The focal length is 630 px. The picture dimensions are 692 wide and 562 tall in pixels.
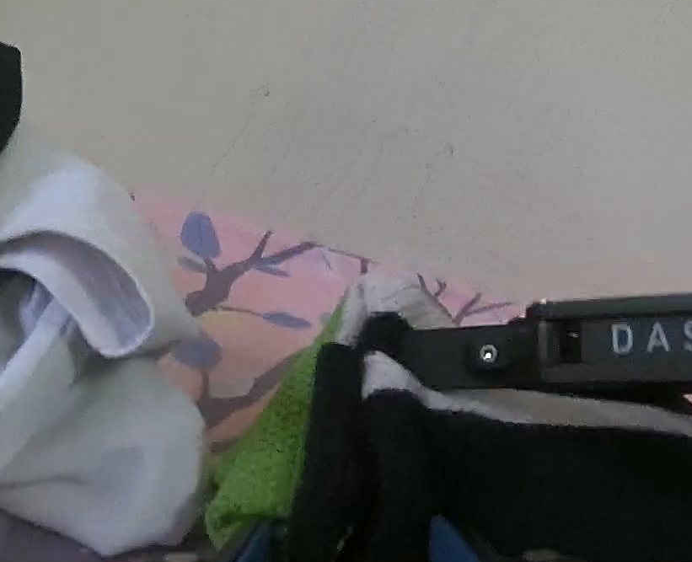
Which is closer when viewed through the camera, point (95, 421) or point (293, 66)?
point (95, 421)

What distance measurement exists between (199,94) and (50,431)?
31.6 centimetres

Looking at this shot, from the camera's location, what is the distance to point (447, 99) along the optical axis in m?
0.435

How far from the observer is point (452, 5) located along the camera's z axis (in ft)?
1.337

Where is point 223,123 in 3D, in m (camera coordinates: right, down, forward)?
(-0.087, -0.116, 0.437)

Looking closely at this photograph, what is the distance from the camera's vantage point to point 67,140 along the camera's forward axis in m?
0.433

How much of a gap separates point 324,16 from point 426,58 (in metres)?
0.076

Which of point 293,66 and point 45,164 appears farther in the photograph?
point 293,66

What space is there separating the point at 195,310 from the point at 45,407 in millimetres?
196

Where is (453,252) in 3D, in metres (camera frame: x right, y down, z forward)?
(0.083, -0.023, 0.482)

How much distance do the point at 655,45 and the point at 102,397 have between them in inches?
17.58

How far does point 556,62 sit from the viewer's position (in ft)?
1.389

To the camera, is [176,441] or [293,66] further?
[293,66]

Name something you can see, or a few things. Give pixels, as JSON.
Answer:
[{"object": "small knit garment", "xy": [555, 479]}]

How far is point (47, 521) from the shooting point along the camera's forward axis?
0.555 ft

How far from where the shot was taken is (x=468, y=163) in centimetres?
45.4

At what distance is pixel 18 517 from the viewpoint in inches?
6.75

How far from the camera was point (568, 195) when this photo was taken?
1.521 ft
